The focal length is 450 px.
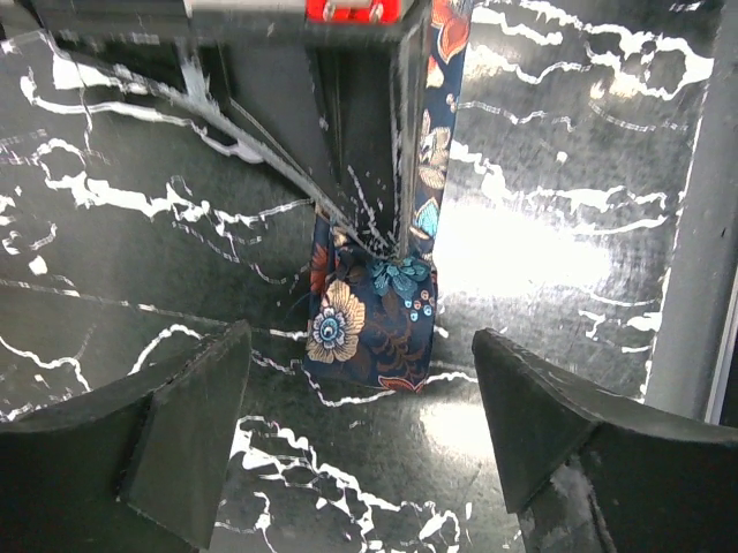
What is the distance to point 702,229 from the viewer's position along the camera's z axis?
7.35 inches

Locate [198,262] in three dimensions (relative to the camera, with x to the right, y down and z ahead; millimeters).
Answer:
(-70, -8, 182)

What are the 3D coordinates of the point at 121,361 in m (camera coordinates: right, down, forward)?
(-0.103, 0.033, 0.184)

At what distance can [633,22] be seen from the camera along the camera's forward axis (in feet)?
0.591

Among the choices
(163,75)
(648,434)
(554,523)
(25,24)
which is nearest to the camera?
(648,434)

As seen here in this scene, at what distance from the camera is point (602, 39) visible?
0.591ft

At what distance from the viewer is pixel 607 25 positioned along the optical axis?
0.180 m

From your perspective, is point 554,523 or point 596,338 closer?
point 554,523

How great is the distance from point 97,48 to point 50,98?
0.078 m

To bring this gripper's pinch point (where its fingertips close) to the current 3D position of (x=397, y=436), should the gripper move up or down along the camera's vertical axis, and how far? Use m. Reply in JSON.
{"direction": "down", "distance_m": 0.045}

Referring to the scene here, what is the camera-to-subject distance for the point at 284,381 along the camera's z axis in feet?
0.607

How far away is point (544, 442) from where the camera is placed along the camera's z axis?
0.092m

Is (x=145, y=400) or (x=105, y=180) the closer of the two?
(x=145, y=400)

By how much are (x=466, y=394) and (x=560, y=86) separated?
0.131 meters

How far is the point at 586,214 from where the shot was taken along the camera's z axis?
0.601 feet

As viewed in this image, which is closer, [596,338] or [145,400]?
[145,400]

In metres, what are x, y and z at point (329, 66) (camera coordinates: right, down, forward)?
(-0.010, -0.054, 0.113)

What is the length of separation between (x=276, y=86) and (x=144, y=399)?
0.298 feet

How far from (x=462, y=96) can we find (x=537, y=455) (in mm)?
140

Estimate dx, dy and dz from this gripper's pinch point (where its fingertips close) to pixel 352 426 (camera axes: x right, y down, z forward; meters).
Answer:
(-0.006, 0.041, 0.037)

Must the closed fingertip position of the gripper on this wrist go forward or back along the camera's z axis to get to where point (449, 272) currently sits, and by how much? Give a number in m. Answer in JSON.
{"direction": "forward", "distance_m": 0.034}

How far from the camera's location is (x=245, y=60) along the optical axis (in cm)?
12.5

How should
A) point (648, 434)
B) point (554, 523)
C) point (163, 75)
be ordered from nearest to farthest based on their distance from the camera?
point (648, 434)
point (554, 523)
point (163, 75)

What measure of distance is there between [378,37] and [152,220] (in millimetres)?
129

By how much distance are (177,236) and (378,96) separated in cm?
10.7

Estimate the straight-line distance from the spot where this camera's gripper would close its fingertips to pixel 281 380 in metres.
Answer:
0.054

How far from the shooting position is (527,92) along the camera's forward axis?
0.181 m
